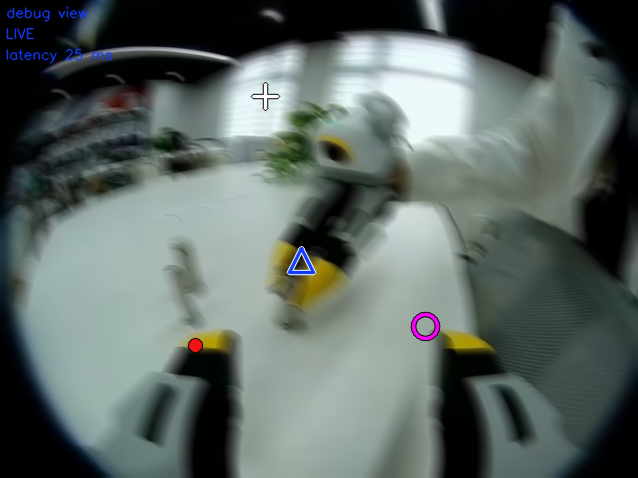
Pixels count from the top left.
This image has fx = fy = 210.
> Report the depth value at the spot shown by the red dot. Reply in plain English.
Measured from the camera, the spot shown by the red dot is 7.7 cm away.
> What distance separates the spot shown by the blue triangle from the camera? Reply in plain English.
The camera sees the spot shown by the blue triangle at a depth of 19.5 cm.
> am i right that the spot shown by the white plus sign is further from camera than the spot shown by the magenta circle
yep
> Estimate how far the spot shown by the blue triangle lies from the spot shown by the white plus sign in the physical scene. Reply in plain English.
The distance separating the spot shown by the white plus sign and the spot shown by the blue triangle is roughly 373.6 cm.
